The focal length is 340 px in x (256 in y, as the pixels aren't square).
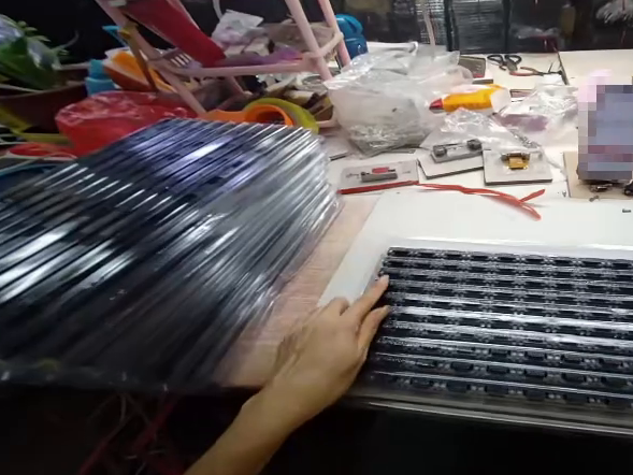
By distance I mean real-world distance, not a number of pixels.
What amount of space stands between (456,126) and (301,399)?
54.0 cm

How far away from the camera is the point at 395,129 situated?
60.4 centimetres

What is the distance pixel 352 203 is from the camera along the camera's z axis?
529mm

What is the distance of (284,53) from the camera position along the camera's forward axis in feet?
1.87

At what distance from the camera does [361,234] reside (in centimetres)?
46.9

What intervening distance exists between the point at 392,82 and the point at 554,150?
32.4 centimetres

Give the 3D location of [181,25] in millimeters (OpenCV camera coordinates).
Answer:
(-190, -426, 598)

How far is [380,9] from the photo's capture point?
298.4 centimetres

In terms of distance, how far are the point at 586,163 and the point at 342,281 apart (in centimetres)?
38.1

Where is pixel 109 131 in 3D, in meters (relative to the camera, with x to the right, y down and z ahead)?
(-0.312, -0.240, 0.731)

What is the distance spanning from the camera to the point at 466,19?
6.357ft

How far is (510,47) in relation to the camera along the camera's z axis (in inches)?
72.72

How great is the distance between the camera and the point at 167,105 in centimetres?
76.1

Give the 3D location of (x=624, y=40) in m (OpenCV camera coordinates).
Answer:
(1.881, -1.741, 1.469)

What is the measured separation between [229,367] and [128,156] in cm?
30.1

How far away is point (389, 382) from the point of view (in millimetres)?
306
